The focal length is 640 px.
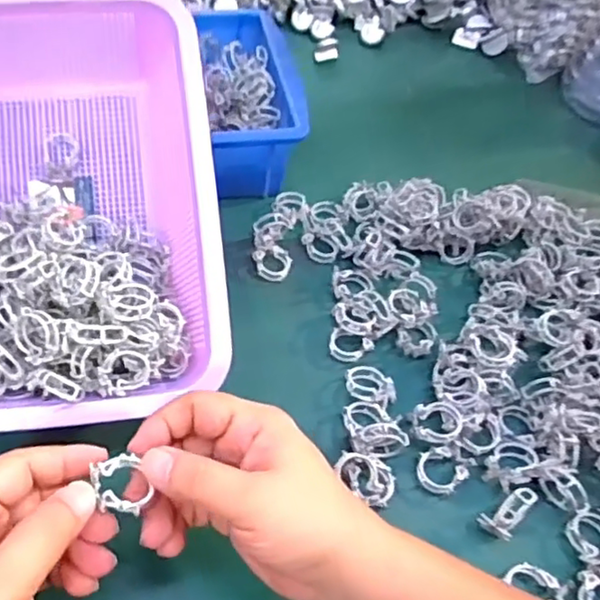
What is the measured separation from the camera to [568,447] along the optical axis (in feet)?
1.34

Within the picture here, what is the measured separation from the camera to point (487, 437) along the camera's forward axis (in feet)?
1.41

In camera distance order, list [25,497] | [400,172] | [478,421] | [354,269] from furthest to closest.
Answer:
[400,172] → [354,269] → [478,421] → [25,497]

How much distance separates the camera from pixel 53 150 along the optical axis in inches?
16.56

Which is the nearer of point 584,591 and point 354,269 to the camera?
point 584,591

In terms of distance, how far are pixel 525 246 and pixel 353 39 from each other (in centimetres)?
29.6

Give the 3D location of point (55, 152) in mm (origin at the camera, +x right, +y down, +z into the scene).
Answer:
(-171, -104, 421)

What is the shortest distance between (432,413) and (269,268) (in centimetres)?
15.3

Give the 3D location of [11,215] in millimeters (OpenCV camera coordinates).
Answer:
(-186, -55, 385)

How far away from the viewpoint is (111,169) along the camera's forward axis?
0.43m

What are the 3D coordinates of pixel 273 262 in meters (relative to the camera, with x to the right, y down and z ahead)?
(-0.022, -0.029, 0.480)

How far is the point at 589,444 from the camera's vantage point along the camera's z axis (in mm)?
421

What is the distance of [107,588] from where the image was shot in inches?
13.04

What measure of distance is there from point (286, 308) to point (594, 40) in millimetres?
392

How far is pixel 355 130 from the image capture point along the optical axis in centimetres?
64.2

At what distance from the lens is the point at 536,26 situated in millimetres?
664

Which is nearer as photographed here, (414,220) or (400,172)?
(414,220)

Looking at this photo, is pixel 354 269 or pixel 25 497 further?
pixel 354 269

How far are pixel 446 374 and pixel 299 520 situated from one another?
189 millimetres

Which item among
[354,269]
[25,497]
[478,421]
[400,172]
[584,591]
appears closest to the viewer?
[25,497]

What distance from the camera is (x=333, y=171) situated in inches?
25.24

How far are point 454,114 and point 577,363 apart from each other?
29.0 centimetres

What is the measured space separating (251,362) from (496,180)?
0.33 metres
